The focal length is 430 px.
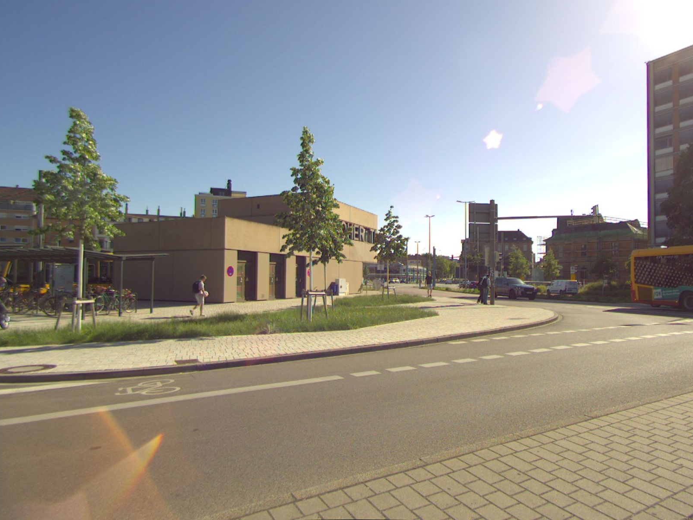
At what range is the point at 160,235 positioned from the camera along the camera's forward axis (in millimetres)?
25423

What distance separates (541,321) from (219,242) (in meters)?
16.7

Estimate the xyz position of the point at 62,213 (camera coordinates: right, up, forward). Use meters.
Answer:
(-7.64, 1.20, 11.72)

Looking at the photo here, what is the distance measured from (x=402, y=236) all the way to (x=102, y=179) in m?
18.4

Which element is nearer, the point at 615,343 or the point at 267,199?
the point at 615,343

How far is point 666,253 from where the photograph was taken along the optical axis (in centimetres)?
2131

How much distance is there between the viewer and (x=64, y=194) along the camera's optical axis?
35.4ft

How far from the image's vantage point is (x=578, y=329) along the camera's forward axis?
11454 millimetres

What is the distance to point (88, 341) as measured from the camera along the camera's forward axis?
996 centimetres

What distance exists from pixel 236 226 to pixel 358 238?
16.6 meters

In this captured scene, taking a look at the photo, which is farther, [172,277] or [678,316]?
[172,277]

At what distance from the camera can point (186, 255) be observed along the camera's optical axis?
80.4 feet

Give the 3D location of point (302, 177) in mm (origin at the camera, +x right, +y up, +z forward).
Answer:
(-1374, 2461, 13351)

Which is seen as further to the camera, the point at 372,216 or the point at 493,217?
the point at 372,216

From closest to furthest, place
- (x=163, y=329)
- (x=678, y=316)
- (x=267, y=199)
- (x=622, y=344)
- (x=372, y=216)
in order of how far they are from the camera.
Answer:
(x=622, y=344), (x=163, y=329), (x=678, y=316), (x=267, y=199), (x=372, y=216)

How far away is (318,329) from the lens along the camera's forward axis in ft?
37.4

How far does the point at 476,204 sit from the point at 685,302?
1166 centimetres

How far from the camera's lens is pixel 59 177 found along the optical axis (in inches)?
441

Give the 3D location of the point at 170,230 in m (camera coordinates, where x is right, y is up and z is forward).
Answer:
(-10.16, 1.66, 25.04)

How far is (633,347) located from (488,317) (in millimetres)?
5925

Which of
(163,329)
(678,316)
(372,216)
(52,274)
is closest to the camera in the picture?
(163,329)

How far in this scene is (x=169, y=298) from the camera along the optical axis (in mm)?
24861

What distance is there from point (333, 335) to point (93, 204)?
7.39 meters
